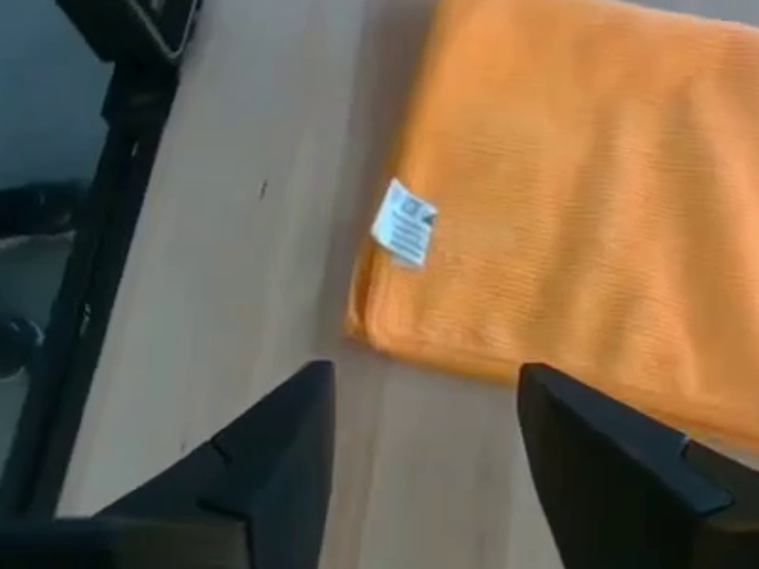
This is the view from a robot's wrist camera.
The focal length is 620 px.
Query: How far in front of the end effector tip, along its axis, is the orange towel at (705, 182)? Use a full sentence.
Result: In the gripper's forward direction, the gap from the tips to the orange towel measures 118 millimetres.
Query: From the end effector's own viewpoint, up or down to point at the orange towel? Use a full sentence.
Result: From the wrist cam's viewpoint, getting the tool on the orange towel means going up.
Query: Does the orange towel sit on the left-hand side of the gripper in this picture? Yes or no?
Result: No.
